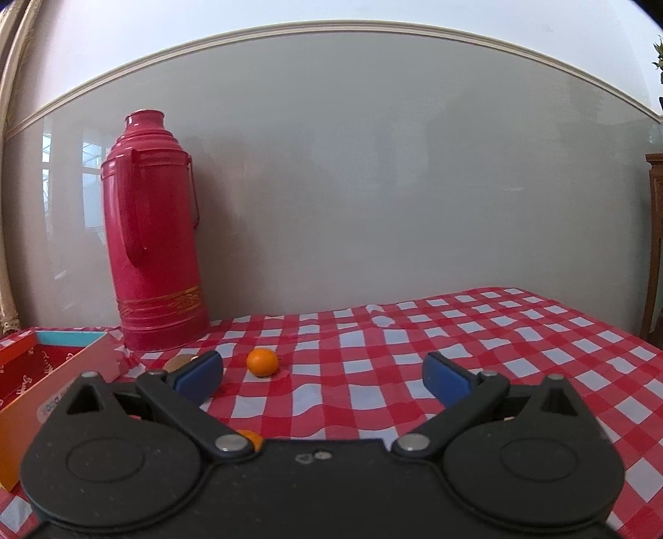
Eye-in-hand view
The estimated depth of the thermos @ (155, 252) from the camera is 39.0 cm.
The spot at (310, 156) sits 51.9 cm from the camera.
The thermos @ (155, 252) lies at a distance from the small orange @ (261, 362) of about 22.4 cm.
